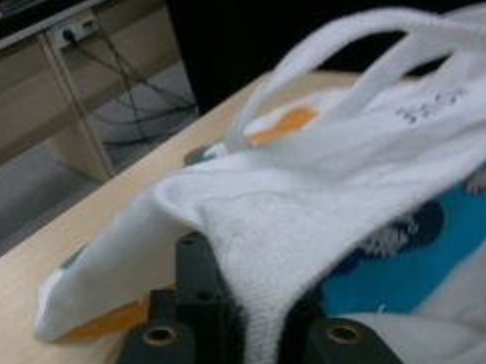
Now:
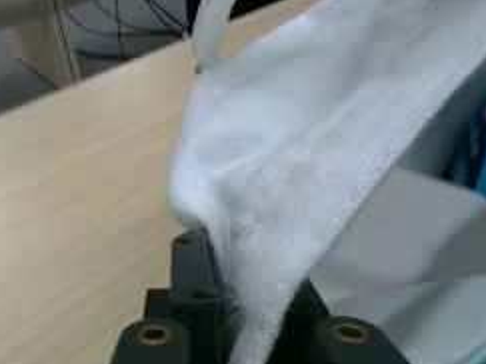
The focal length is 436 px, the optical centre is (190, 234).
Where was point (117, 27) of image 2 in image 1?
[134, 114]
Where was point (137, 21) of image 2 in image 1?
[150, 106]
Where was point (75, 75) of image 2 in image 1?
[106, 164]
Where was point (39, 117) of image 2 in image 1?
[70, 223]
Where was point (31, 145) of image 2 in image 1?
[66, 246]
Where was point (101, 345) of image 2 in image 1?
out of view
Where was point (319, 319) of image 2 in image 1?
on the gripper
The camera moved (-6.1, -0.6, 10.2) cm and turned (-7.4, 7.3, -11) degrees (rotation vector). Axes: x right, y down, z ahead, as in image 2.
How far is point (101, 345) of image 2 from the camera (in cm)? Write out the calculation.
Match in image 1: out of view, so can't triangulate
Estimated depth ≈ 23.7 cm
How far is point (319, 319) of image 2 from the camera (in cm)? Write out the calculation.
Match in image 1: it moves with the camera, so can't triangulate
Estimated depth ≈ 7.8 cm
